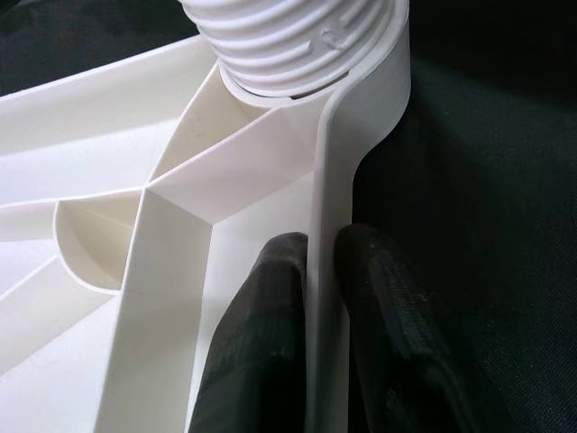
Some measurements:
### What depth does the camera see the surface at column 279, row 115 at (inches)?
4.3

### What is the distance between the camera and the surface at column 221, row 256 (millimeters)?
144

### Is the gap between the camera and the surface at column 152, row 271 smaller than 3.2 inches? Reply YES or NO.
NO

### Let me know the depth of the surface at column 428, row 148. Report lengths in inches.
4.8

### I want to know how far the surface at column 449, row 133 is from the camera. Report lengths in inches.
4.8

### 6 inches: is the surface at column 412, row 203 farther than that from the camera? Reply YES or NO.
NO

